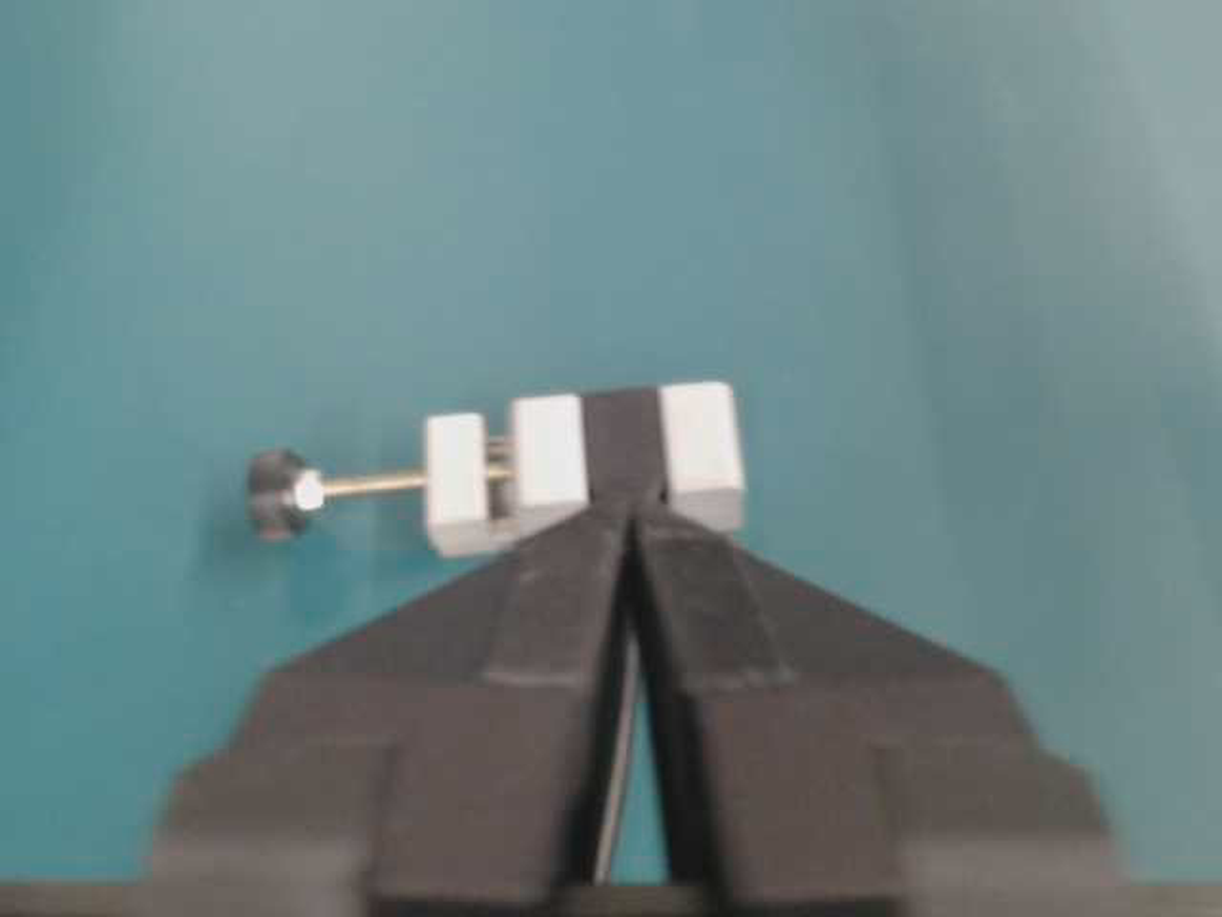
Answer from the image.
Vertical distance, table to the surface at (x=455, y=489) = 0.02 m
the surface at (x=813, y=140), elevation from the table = 0.00 m
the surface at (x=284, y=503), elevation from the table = 0.02 m
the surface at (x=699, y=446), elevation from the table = 0.02 m
